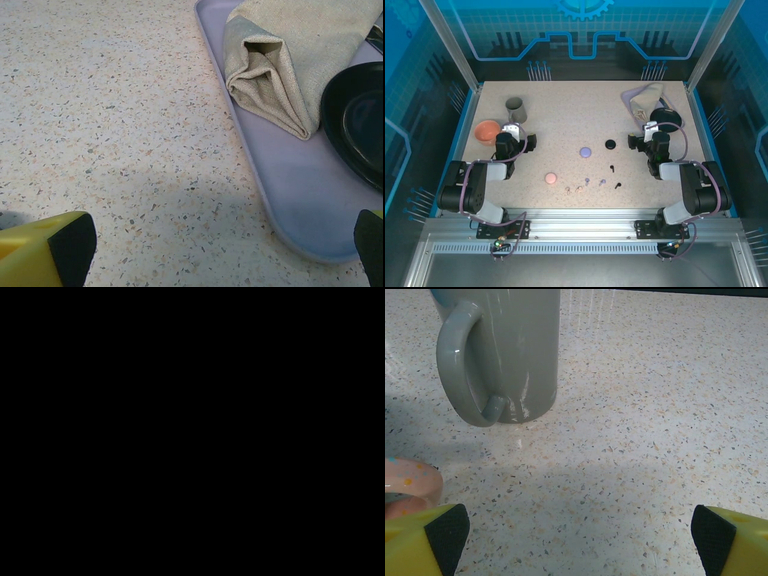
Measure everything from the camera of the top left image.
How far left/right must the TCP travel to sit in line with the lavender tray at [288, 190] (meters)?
0.044 m right.

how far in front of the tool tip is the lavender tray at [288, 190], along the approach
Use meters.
Something like 0.074 m.

